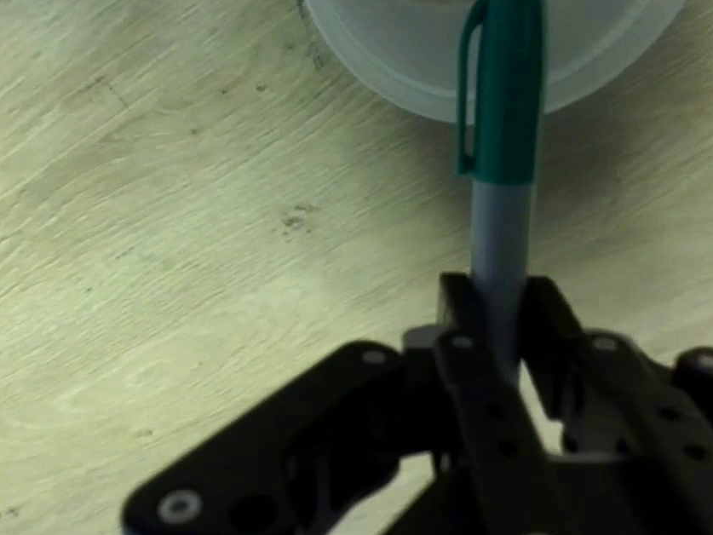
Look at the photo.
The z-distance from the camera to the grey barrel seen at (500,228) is fifteen centimetres.
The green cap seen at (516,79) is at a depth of fourteen centimetres.
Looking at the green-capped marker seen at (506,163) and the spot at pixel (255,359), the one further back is the spot at pixel (255,359).
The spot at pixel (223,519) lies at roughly eight centimetres from the camera.
